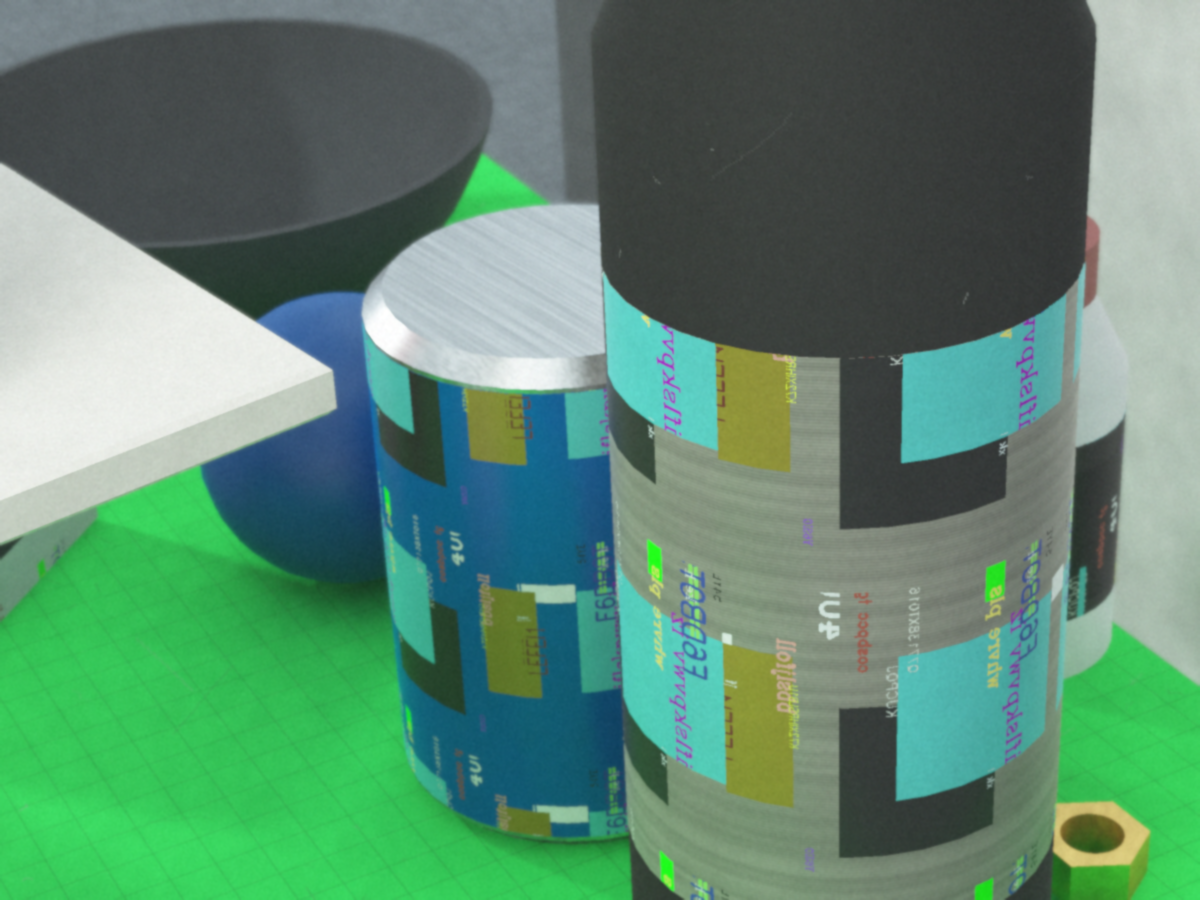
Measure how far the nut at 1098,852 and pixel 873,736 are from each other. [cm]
11.8
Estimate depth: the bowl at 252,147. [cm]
78.9
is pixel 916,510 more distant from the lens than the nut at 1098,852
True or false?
false
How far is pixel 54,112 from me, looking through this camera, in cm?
77.2
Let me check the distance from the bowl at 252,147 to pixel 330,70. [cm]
3.3
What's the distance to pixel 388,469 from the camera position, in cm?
50.1
